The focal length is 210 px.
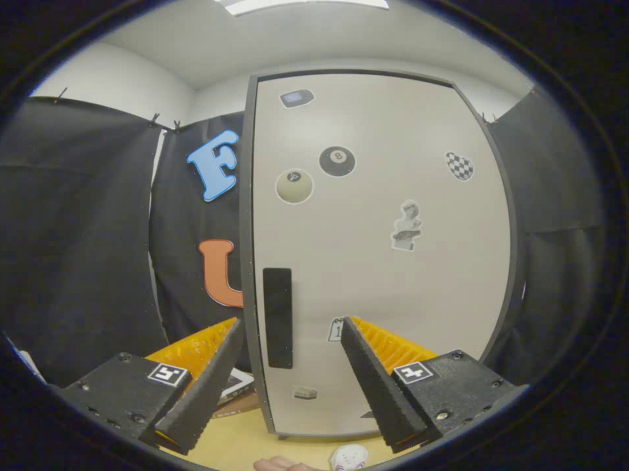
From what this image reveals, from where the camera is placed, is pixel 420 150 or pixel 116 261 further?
pixel 116 261

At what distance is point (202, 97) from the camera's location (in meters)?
1.25

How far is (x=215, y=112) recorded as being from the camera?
48.10 inches

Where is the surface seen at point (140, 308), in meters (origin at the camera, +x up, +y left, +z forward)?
(-0.408, 0.813, 0.687)

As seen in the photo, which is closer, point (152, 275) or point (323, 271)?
point (323, 271)

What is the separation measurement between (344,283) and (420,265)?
0.10m

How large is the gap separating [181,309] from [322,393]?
903 mm

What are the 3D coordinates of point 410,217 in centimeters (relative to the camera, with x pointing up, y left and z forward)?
(2.4, -11.4, 23.0)

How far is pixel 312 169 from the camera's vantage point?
24.1cm

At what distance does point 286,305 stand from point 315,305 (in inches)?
1.34

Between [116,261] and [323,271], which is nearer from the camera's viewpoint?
[323,271]

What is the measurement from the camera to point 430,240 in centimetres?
22.6

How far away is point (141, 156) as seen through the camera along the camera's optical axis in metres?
0.72

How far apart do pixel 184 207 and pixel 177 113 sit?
3.603 feet

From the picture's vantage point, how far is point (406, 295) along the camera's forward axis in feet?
0.74

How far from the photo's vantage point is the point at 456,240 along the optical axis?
0.730 feet

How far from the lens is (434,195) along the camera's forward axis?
22.8 cm

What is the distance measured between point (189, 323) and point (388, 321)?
0.99 metres

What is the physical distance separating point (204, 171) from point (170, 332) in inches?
38.67

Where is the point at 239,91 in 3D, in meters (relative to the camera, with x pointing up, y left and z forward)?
(1.351, 0.546, 1.232)

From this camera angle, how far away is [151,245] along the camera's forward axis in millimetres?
833
